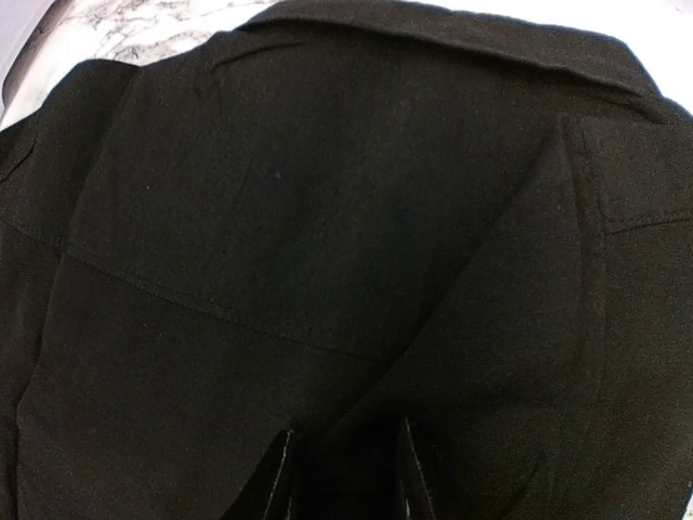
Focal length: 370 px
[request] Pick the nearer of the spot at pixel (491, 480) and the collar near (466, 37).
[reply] The spot at pixel (491, 480)
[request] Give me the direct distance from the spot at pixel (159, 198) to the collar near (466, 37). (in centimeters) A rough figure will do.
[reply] 12 cm
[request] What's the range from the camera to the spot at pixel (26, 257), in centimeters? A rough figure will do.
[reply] 14 cm
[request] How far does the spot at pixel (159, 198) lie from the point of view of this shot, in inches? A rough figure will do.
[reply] 5 in
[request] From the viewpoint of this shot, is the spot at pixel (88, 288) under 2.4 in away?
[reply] No
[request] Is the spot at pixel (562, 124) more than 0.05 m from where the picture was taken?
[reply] Yes
